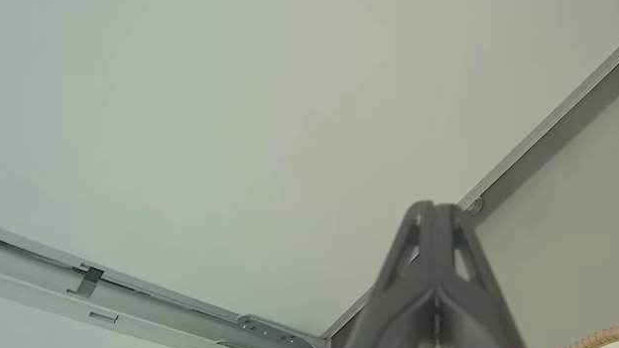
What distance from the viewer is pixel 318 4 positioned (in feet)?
1.959

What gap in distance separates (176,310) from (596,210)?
0.698 metres

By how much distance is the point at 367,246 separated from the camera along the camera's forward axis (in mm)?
825

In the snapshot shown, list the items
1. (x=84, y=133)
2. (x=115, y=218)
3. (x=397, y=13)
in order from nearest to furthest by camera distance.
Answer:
1. (x=397, y=13)
2. (x=84, y=133)
3. (x=115, y=218)

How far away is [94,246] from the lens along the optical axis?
2.759ft

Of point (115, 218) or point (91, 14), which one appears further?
point (115, 218)

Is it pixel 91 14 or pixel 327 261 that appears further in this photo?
pixel 327 261

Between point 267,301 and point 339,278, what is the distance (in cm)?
14.1

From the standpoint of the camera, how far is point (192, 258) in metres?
0.854

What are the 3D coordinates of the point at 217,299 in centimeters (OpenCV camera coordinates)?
(-15.7, 22.3, 91.2)

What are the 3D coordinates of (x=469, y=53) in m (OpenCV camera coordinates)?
(0.209, -0.161, 0.615)

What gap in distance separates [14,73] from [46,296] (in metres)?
0.303

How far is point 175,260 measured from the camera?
2.814 ft

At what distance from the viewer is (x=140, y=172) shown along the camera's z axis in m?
0.754

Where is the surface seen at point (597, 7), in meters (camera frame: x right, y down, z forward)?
(0.366, -0.216, 0.562)

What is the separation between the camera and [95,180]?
0.764 meters

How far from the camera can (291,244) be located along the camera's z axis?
0.828m

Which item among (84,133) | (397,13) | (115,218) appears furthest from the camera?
(115,218)

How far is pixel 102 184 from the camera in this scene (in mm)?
768

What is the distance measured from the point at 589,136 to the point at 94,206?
0.747 m

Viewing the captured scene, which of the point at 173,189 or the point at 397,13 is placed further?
the point at 173,189

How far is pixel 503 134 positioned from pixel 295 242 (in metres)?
0.379

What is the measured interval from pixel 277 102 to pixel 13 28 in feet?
0.991
